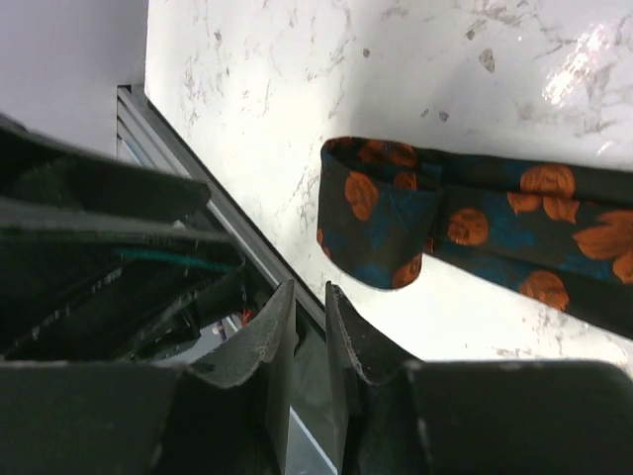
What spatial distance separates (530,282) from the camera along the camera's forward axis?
188mm

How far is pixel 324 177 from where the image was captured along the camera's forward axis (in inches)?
8.38

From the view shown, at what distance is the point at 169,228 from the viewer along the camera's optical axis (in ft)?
0.423

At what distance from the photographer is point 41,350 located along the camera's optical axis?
12.0 centimetres

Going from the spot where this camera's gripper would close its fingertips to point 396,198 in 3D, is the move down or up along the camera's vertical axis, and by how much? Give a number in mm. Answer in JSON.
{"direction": "up", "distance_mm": 39}

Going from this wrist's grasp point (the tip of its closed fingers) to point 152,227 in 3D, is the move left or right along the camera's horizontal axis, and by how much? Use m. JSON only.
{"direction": "left", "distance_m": 0.050}

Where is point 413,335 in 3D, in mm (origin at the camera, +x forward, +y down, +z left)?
(268, 68, -69)

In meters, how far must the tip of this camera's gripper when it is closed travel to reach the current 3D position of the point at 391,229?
0.058

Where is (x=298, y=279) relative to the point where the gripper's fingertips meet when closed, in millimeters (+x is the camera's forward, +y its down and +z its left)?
(198, 16, 13)

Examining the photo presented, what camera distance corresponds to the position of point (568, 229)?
0.555 ft

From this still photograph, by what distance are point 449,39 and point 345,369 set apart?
0.616ft

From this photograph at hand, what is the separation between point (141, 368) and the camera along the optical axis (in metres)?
0.034

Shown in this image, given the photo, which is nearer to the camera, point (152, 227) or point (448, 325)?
point (152, 227)

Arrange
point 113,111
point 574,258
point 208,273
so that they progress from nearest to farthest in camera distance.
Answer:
point 208,273 → point 574,258 → point 113,111

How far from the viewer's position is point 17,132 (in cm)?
15.3

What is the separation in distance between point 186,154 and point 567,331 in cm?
38.5

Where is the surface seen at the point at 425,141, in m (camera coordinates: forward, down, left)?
(0.220, -0.056, -0.063)

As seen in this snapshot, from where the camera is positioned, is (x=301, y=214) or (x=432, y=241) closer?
(x=432, y=241)

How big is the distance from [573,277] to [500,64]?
104 millimetres

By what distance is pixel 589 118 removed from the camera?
16.3 centimetres

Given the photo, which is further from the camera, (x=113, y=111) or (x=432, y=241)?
(x=113, y=111)

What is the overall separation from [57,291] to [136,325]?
0.027 metres

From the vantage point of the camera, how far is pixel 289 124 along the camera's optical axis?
0.298 metres

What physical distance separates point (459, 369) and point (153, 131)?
0.506 metres

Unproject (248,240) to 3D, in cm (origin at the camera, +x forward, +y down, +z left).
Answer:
(38.6, 0.2, 6.6)

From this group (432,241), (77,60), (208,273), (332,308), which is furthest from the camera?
(77,60)

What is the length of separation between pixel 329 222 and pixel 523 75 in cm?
11.6
